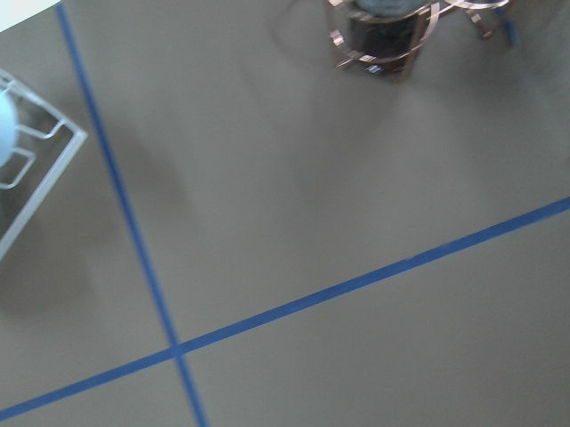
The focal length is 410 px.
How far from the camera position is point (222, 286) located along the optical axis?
0.390 metres

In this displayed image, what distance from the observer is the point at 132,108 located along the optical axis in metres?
0.424

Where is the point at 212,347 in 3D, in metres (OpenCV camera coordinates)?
(-0.068, 0.124, 0.387)

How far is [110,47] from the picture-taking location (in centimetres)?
43.5

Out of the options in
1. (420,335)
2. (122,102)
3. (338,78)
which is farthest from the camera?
(122,102)

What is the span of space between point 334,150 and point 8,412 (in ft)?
1.373

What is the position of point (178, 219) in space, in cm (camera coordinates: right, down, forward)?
(-10.4, 0.4, 40.4)

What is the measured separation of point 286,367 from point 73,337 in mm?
215

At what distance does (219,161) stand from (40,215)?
0.199m

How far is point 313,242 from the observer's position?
1.247 ft

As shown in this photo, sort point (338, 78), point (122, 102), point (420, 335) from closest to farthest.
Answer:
point (420, 335), point (338, 78), point (122, 102)

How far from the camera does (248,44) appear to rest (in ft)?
1.346

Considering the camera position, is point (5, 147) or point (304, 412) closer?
point (304, 412)

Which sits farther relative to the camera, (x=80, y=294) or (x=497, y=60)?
(x=80, y=294)

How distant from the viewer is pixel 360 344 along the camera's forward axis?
0.365 meters

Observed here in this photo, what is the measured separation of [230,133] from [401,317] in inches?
9.18

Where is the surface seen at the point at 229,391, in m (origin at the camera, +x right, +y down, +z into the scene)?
(-0.051, 0.163, 0.380)

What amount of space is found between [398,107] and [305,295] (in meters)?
0.193

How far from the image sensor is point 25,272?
42.6 cm

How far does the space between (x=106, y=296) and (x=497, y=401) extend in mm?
367

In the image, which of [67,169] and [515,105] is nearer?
[515,105]

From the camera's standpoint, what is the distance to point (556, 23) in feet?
1.193

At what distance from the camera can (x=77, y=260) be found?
417 mm
